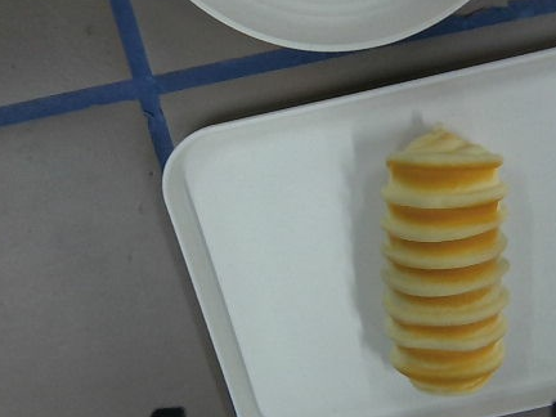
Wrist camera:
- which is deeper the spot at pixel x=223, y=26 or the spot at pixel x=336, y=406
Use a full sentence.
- Between the spot at pixel x=223, y=26 and the spot at pixel x=336, y=406, the more distant from the lens is the spot at pixel x=336, y=406.
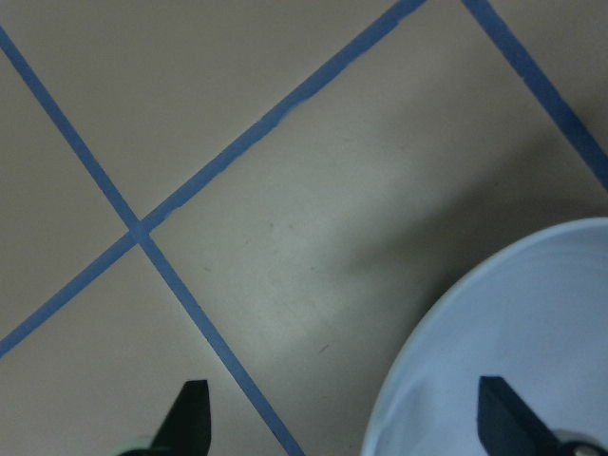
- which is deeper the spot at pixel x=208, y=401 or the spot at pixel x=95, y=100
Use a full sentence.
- Between the spot at pixel x=208, y=401 and the spot at pixel x=95, y=100, the more distant from the lens is the spot at pixel x=95, y=100.
